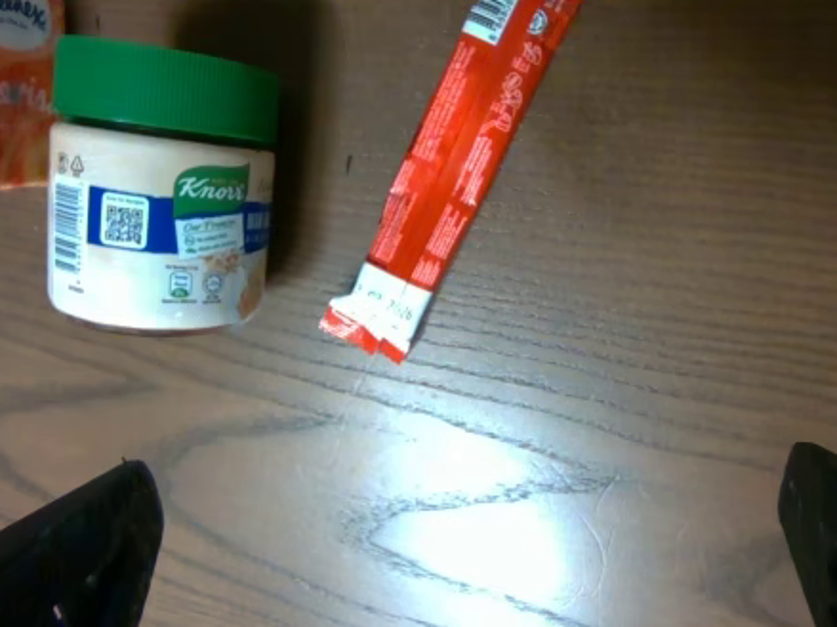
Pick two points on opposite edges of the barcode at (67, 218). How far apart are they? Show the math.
Real size ~ 2.5 cm
Opposite edges: (66, 271), (69, 183)
Size in the image = sqrt((69 - 66)**2 + (271 - 183)**2) = 88 px
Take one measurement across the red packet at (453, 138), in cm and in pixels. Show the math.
Real size ~ 2.9 cm
Opposite edges: (422, 123), (501, 162)
Size in the image = sqrt((501 - 422)**2 + (162 - 123)**2) = 88 px
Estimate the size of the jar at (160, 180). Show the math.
Real size ~ 8.0 cm
Opposite edges: (150, 331), (169, 50)
Size in the image = sqrt((169 - 150)**2 + (331 - 50)**2) = 282 px
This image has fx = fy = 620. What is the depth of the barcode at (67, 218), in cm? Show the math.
Depth = focal length * real size / size in the image = 620 * 2.5 / 88 = 17.6 cm
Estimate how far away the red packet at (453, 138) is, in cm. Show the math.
Depth = focal length * real size / size in the image = 620 * 2.9 / 88 = 20.4 cm
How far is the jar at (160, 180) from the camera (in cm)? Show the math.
Depth = focal length * real size / size in the image = 620 * 8.0 / 282 = 17.6 cm
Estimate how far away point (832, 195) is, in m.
0.193
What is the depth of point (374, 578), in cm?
25.0
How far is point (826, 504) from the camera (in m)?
0.084
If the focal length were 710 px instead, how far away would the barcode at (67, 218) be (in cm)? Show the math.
Depth = focal length * real size / size in the image = 710 * 2.5 / 88 = 20.2 cm
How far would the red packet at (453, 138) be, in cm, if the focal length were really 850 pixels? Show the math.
Depth = focal length * real size / size in the image = 850 * 2.9 / 88 = 28.0 cm
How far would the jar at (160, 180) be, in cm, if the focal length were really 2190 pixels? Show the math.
Depth = focal length * real size / size in the image = 2190 * 8.0 / 282 = 62.1 cm
